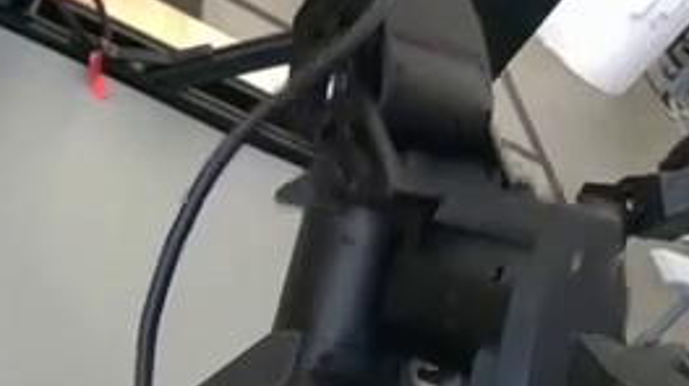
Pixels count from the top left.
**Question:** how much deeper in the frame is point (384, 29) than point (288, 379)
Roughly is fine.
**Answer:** Around 21 cm

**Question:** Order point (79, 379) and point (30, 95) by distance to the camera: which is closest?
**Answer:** Point (79, 379)

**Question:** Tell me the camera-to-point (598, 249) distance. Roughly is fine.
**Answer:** Around 28 cm

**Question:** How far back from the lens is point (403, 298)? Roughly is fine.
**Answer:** Around 29 cm

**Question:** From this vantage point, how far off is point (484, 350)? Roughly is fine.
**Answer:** Around 26 cm

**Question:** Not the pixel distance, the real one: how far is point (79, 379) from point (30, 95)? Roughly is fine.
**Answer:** Around 24 cm

